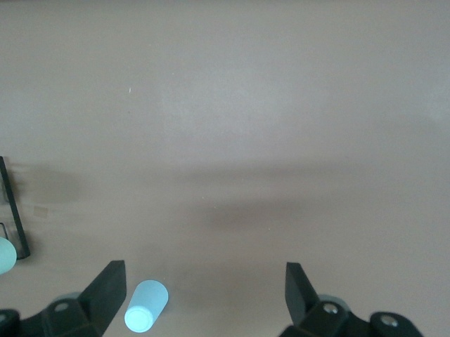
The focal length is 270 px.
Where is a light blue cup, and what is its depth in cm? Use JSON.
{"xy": [150, 296], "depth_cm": 55.5}
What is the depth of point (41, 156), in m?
0.57
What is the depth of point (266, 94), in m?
0.54
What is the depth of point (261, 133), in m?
0.55
